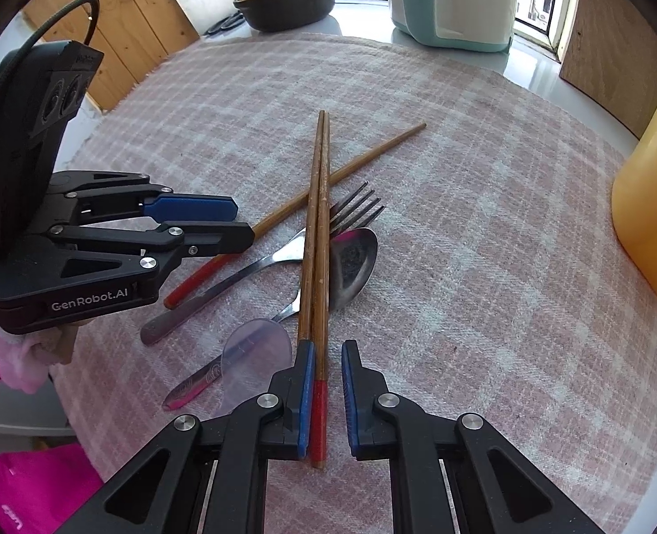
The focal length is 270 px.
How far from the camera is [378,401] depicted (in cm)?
7.8

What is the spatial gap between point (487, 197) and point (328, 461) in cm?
17.8

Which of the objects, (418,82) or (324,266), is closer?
(324,266)

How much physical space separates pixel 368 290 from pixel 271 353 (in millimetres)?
61

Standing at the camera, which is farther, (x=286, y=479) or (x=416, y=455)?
(x=286, y=479)

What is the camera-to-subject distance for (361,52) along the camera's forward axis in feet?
0.755

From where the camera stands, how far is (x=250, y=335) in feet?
0.459

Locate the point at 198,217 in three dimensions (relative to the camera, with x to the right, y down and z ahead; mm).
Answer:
(-80, -31, 153)

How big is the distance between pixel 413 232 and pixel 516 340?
85 millimetres

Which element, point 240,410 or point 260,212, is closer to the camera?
point 240,410

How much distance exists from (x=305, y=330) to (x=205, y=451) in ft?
0.262

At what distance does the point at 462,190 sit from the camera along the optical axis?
0.152m

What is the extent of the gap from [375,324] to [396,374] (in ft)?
0.090

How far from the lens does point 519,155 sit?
155 mm

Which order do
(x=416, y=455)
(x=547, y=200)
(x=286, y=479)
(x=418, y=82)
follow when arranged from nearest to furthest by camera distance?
1. (x=416, y=455)
2. (x=286, y=479)
3. (x=547, y=200)
4. (x=418, y=82)

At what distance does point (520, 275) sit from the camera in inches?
5.04

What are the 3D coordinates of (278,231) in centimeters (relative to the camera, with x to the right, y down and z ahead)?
(-3.1, -2.2, 16.4)

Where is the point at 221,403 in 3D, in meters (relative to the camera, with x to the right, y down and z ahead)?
(-0.061, 0.077, 0.132)

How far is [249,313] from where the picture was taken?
0.489 ft

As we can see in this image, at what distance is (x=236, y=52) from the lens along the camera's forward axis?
0.290 m

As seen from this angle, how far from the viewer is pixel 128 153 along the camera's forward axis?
248 mm

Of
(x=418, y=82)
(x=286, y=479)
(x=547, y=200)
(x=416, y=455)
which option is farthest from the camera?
(x=418, y=82)

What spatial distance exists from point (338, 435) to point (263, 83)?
0.308m
